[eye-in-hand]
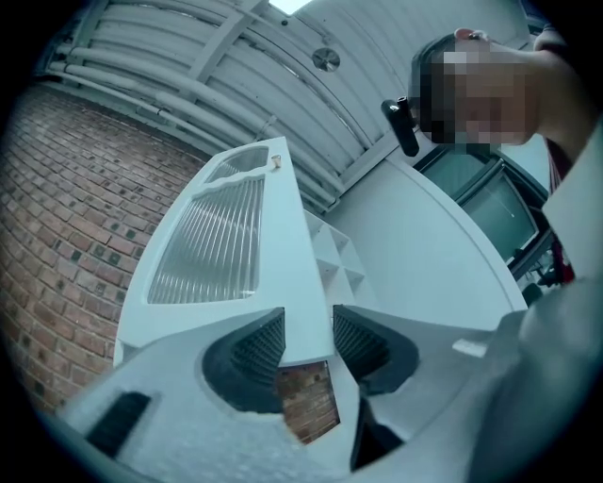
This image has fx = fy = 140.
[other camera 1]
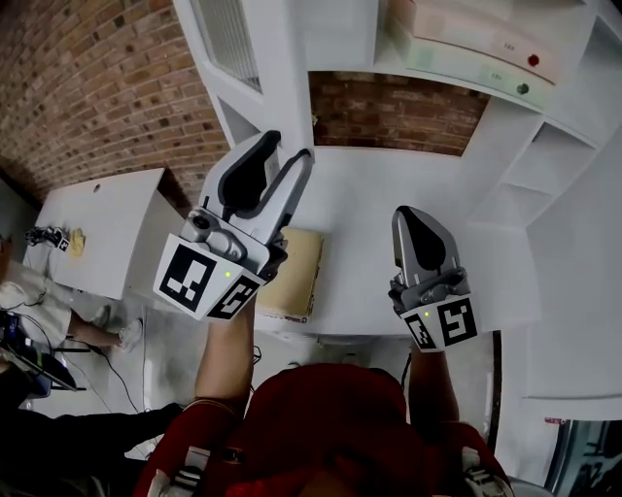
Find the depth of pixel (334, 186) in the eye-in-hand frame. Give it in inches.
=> 54.2
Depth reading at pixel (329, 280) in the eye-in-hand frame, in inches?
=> 27.4
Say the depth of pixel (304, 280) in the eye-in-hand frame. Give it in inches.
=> 4.5
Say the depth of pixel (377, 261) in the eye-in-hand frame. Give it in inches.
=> 44.5
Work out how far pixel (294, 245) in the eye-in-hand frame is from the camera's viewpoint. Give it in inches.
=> 5.1
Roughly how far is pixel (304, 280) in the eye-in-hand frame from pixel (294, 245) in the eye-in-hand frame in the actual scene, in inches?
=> 1.3
